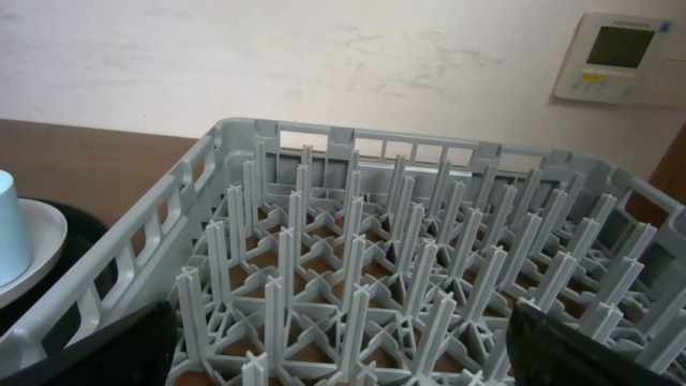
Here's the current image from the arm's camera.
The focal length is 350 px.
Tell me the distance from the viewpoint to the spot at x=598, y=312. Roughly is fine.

The depth is 28 centimeters.

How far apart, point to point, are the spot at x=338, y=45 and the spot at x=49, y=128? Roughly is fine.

52 centimeters or so.

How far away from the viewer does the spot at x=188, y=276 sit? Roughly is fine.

Depth: 22 centimeters.

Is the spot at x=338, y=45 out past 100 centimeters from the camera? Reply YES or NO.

NO

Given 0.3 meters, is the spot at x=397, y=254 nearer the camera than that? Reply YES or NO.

NO

